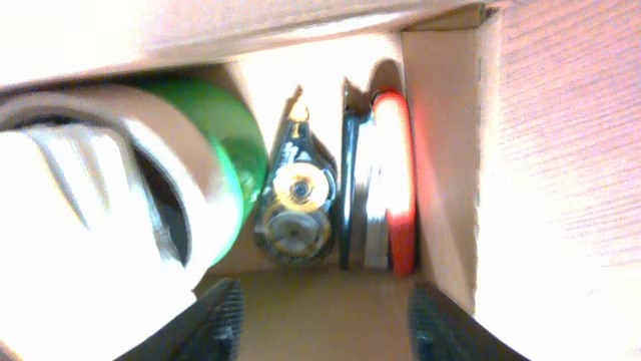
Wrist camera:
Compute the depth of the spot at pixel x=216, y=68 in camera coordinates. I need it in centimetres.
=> 16.1
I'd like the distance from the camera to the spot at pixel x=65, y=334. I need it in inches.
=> 3.9
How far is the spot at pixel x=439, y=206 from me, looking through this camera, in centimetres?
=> 12.4
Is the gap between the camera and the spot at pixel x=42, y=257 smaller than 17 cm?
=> yes
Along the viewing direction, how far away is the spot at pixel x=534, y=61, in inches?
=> 6.0
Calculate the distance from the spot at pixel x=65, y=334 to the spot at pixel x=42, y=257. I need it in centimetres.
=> 2.8
